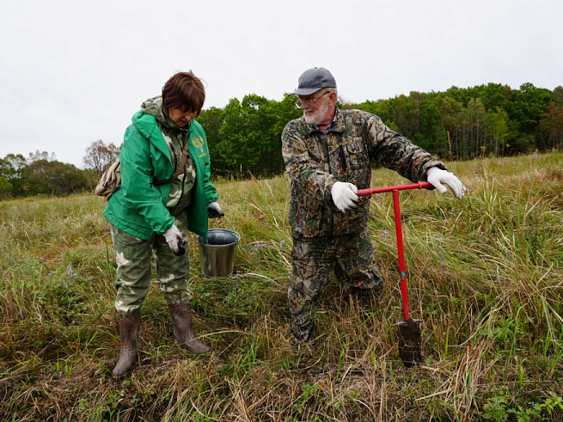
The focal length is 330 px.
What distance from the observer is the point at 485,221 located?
3.51 meters

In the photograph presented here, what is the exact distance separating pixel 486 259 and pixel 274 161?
29183 mm

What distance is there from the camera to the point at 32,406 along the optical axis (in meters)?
2.03

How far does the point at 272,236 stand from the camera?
12.0 feet

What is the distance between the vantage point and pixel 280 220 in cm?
400

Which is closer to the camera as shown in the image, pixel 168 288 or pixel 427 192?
pixel 168 288

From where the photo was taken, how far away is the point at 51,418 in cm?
199

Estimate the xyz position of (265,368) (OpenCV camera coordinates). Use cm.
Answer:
(-11, 103, 216)

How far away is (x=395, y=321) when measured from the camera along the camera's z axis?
8.14 ft

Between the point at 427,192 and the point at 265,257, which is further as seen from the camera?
the point at 427,192

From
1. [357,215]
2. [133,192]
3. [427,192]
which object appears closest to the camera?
[133,192]

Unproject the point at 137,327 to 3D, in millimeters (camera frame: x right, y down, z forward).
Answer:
(-1020, 824, 2344)

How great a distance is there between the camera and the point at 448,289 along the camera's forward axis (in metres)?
2.61

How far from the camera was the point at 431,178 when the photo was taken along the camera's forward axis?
2013 millimetres

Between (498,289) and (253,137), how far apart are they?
1097 inches

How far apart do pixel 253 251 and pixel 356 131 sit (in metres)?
1.71

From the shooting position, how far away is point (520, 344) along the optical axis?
7.08ft

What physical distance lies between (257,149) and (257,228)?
87.6 feet

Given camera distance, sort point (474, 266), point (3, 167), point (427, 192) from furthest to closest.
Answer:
point (3, 167) > point (427, 192) > point (474, 266)

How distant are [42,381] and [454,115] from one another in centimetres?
4803

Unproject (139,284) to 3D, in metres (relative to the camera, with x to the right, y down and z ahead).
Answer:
(-0.97, 0.50, 2.25)

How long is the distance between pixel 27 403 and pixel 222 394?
1218 millimetres

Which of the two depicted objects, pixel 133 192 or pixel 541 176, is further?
pixel 541 176
